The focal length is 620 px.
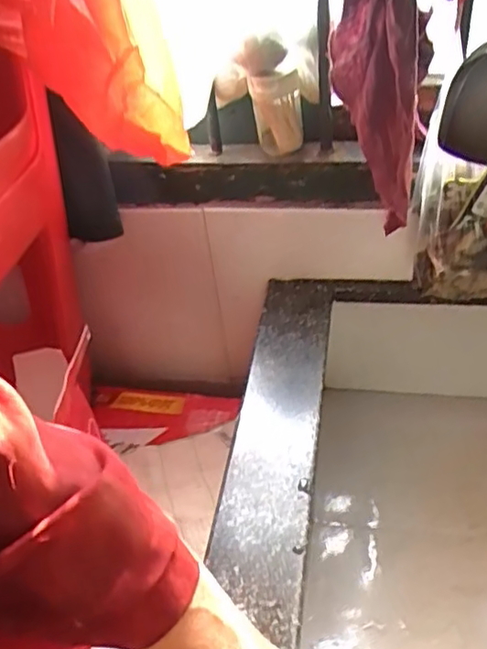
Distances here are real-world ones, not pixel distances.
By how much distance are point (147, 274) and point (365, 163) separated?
28.4 cm

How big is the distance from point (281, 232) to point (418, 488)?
0.327 metres

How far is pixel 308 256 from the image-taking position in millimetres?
696

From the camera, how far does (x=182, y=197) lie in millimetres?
709

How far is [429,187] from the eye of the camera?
55.9 cm

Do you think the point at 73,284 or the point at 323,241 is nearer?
the point at 323,241

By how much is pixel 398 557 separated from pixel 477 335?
0.273 meters

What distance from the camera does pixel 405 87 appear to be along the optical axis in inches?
20.61

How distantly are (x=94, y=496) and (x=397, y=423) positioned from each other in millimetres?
522

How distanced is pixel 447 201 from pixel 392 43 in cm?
14.0

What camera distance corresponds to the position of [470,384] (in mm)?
763

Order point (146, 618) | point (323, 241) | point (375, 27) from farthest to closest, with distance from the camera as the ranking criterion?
point (323, 241), point (375, 27), point (146, 618)

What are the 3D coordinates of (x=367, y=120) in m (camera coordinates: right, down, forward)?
(0.113, -0.183, 0.568)

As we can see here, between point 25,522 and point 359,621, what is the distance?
41.1 centimetres

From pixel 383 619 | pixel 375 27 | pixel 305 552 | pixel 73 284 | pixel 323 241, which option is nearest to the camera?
pixel 305 552

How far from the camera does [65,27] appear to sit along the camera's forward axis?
49.5 centimetres

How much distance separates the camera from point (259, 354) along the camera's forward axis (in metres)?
0.624

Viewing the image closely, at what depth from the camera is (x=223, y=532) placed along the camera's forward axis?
46.3 cm

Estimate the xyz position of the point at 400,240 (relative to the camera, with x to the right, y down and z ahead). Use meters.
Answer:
(0.163, -0.087, 0.641)

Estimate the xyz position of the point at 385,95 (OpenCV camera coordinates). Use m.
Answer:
(0.122, -0.194, 0.537)

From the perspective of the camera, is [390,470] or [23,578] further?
[390,470]

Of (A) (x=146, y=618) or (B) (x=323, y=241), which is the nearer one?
(A) (x=146, y=618)

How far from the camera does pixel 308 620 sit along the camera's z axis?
23.07 inches
